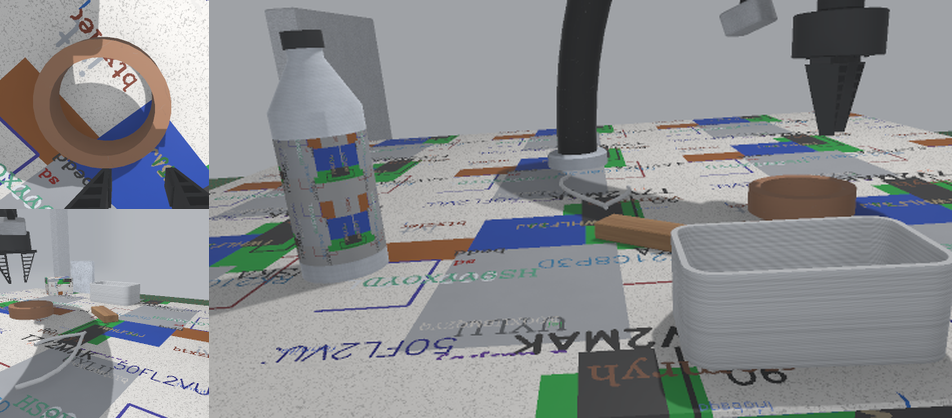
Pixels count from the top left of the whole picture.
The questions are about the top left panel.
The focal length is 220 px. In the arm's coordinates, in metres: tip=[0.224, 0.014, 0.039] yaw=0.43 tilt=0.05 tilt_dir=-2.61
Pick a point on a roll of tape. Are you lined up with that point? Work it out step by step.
Roll of tape: at (86, 144)
Going straight down, the gripper lands at: (135, 121)
Error right in the picture ≈ -0.040 m
Error up in the picture ≈ -0.015 m
Picture right, in the arm's axes = (cos(yaw), sin(yaw)) = (cos(0.43), sin(0.43)) = (0.909, 0.417)
Picture up, in the arm's axes = (-sin(yaw), cos(yaw)) = (-0.417, 0.909)
Move = error right × picture right + error up × picture up = -0.040 × (0.909, 0.417) + (-0.015) × (-0.417, 0.909) = (-0.030, -0.030) m
Goal = tip + move = (0.224, 0.014) + (-0.030, -0.030) = (0.194, -0.016) m
Distance to move = √((-0.030)² + (-0.030)²) = 0.042 m
Lined up (within 0.02 m)? 0.042 ≥ 0.02, so no
